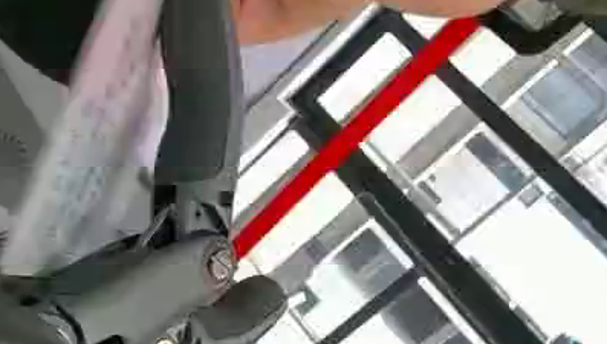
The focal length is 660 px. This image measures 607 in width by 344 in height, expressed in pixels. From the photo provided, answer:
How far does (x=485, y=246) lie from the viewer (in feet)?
10.317

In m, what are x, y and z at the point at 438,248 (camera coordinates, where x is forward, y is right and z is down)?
(3.108, 0.565, 0.327)

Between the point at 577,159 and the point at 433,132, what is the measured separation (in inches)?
23.26

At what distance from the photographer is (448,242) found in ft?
10.145

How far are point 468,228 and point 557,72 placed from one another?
0.787 m

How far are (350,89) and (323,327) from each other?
47.15 inches

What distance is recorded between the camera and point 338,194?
3419mm

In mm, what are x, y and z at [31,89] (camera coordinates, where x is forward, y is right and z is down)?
(1236, -538, -163)

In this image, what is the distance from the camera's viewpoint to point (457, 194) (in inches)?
125.87

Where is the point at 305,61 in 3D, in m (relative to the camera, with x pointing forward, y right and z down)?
(3.305, -0.003, -0.546)

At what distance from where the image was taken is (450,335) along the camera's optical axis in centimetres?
321.6

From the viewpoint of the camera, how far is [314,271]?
343.0 cm

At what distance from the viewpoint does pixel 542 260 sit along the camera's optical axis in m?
3.079

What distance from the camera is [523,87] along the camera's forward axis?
10.423 feet

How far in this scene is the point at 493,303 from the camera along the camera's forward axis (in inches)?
118.43

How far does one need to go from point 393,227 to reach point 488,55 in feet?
2.978
